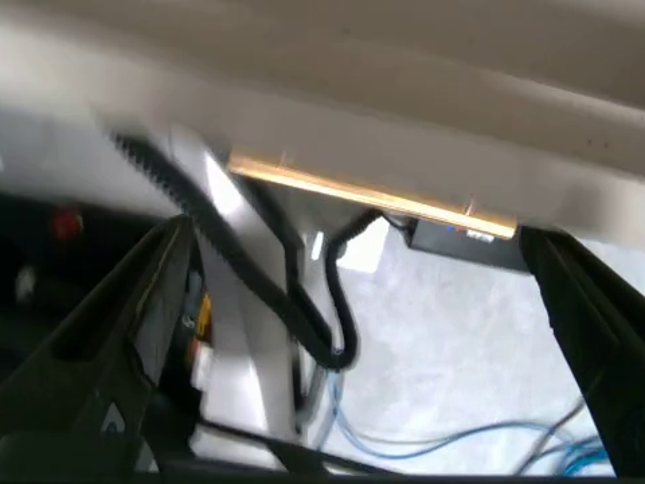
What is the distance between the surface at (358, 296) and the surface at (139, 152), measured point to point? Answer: 45.1 cm
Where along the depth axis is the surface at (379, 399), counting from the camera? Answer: 88.1 cm
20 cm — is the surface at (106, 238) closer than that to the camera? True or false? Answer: false
